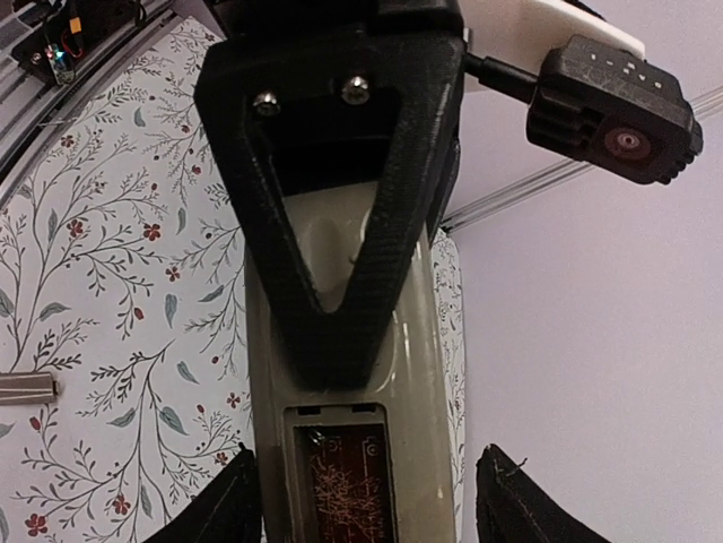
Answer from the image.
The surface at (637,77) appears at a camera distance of 8 centimeters.
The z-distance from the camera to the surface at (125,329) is 28 centimeters.
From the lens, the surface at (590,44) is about 8 centimeters away.
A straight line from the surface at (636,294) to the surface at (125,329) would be 69 centimeters long.
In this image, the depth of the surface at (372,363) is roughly 8 centimeters.
